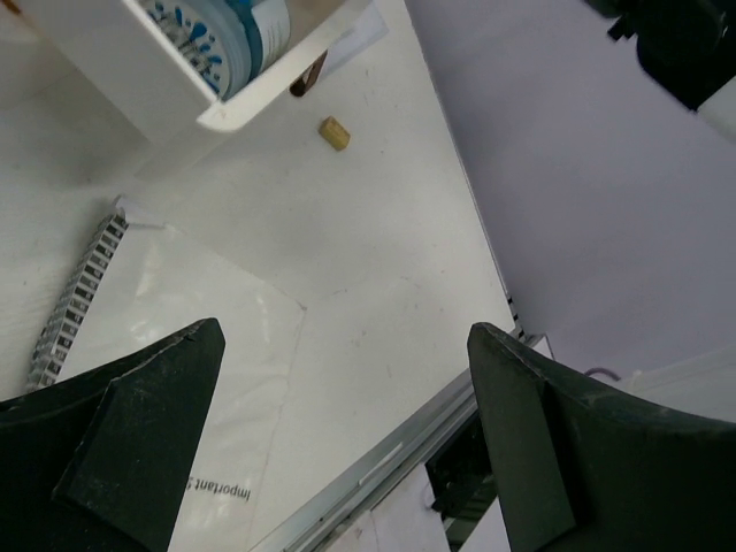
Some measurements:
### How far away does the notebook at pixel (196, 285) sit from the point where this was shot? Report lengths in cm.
33.3

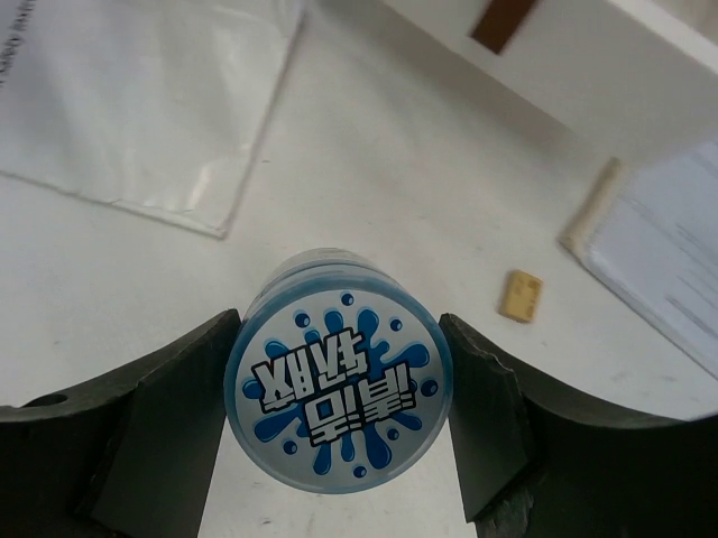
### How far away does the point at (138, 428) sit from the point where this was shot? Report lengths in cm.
8.2

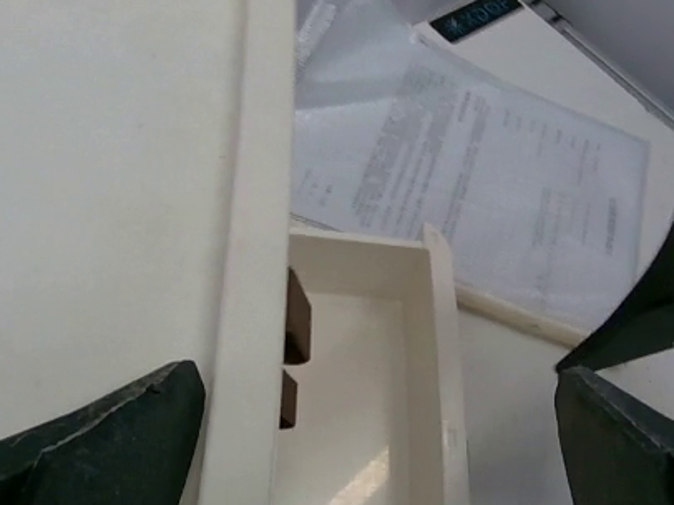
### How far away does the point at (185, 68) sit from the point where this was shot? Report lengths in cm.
20.4

